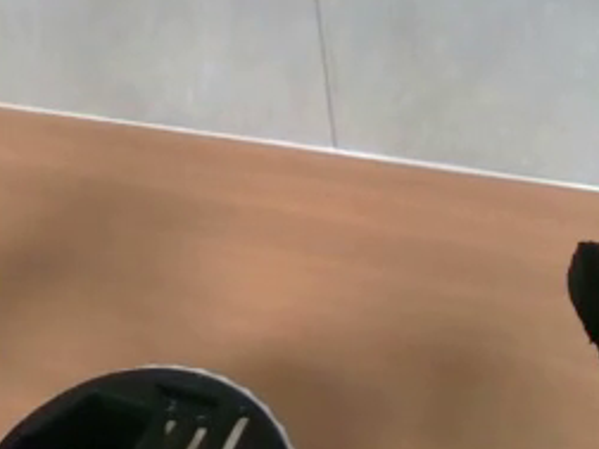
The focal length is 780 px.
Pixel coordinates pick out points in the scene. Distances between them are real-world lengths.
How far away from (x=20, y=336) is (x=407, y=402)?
1.192 feet

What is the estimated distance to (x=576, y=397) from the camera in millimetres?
564

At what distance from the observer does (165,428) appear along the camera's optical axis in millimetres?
338

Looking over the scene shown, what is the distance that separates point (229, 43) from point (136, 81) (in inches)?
5.77

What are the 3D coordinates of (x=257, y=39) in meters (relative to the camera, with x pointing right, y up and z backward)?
(-0.042, 0.178, -0.762)

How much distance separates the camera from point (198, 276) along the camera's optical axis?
0.730 metres

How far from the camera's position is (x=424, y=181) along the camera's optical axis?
757mm

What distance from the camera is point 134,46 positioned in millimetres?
835

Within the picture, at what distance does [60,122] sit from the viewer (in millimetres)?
947

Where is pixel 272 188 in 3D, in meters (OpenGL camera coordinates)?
(-0.030, 0.035, -0.799)

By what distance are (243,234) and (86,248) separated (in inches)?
6.59

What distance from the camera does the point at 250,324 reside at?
669 mm

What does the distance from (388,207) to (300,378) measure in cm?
20.9

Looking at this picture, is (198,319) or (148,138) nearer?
(198,319)

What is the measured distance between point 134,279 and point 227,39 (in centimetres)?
25.5

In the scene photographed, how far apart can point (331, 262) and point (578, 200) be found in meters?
0.221

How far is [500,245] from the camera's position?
27.15 inches

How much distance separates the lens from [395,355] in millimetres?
618

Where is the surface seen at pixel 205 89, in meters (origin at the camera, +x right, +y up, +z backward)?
(-0.103, 0.144, -0.834)

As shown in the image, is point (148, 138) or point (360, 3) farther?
point (148, 138)

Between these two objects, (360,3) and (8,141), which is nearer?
(360,3)
